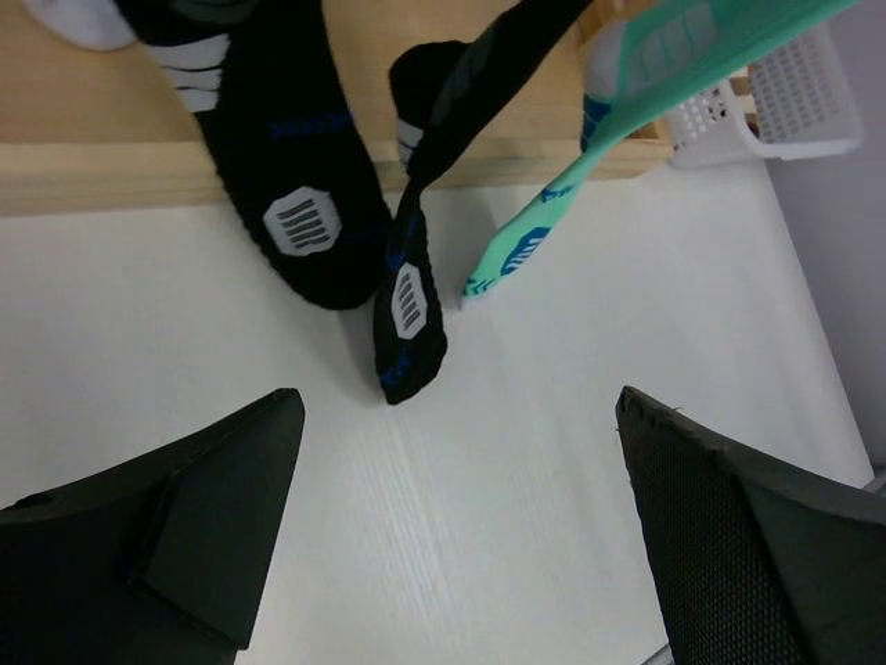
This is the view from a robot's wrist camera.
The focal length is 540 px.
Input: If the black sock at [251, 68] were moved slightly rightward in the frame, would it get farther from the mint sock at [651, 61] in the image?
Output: No
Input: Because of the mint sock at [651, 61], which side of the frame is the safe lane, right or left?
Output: Left
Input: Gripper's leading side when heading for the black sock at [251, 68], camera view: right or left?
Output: Left
